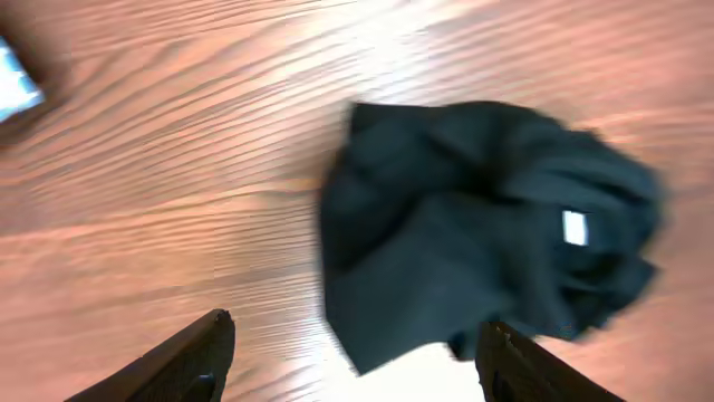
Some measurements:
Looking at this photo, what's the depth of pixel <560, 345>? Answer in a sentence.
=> Pixel <560, 345> has a depth from the camera of 34 cm.
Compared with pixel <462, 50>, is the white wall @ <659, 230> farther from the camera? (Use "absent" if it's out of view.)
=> absent
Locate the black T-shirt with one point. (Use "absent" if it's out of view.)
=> <480, 223>
